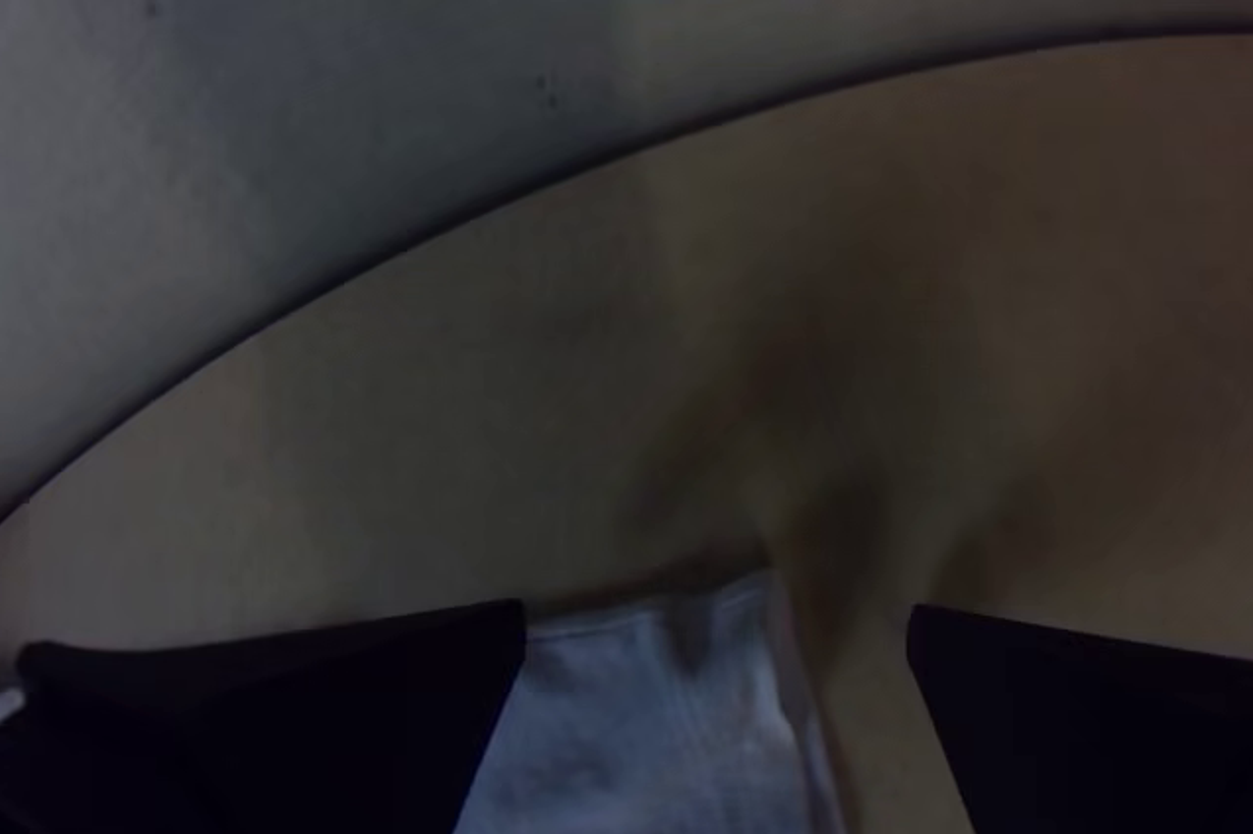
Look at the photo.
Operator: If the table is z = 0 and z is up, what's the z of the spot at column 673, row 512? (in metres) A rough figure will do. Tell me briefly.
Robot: Its height is 0.00m.
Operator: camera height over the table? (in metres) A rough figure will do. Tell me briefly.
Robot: The camera is at 0.12m.
